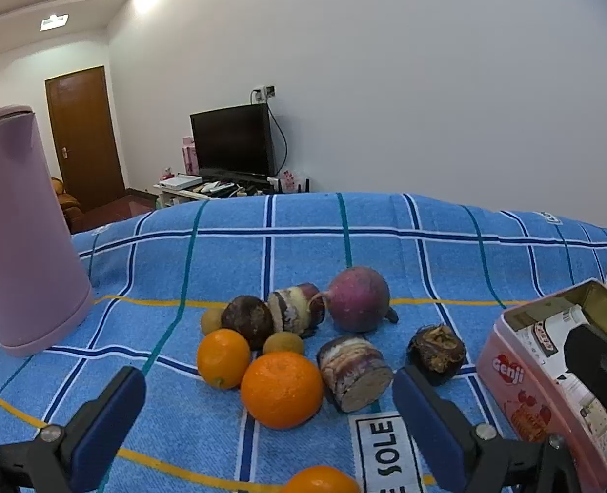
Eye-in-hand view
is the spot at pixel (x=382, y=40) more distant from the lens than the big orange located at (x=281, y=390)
yes
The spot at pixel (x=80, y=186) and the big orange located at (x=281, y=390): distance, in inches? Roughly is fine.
about 174 in
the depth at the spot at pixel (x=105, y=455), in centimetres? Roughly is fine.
about 6 cm
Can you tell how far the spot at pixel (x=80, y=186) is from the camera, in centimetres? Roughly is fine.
about 322 cm
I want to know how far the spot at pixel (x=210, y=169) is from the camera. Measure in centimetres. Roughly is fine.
about 204 cm
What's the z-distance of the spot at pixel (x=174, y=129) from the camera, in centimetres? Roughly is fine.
about 246 cm
